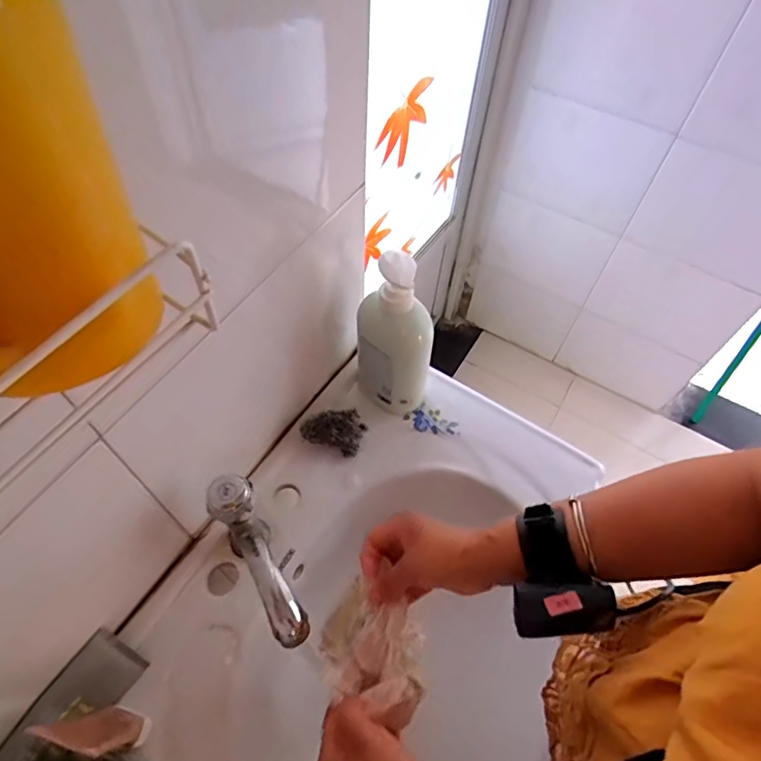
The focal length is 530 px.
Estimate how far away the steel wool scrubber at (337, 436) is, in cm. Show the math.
Edges: (299, 429), (367, 429)
Actual size ≈ 8.2 cm
Apparent size = 367 - 299 = 68 px
Depth = focal length * actual size / apparent size = 530 * 8.2 / 68 = 63.9 cm
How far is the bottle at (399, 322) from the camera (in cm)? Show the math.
Edges: (395, 250), (395, 414)
Actual size ≈ 18.6 cm
Apparent size = 414 - 250 = 164 px
Depth = focal length * actual size / apparent size = 530 * 18.6 / 164 = 60.1 cm
